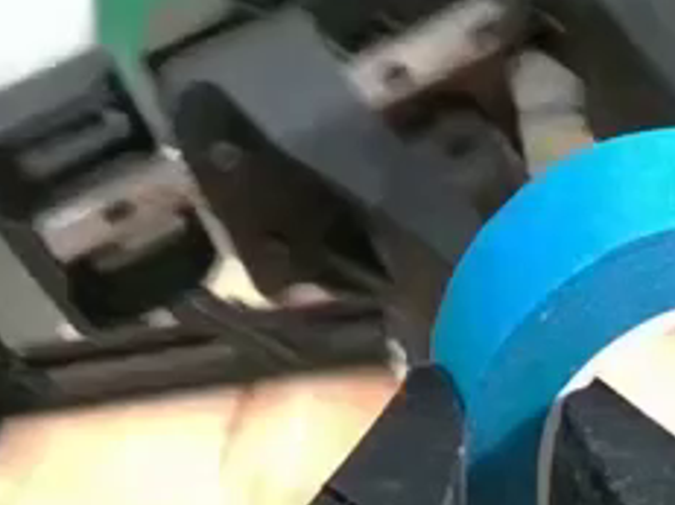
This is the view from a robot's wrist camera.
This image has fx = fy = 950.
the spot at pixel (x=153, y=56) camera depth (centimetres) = 18
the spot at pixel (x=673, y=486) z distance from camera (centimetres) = 7
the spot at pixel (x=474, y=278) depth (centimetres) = 11
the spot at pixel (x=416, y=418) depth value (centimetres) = 9
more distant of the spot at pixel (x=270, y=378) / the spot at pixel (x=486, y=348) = spot at pixel (x=270, y=378)
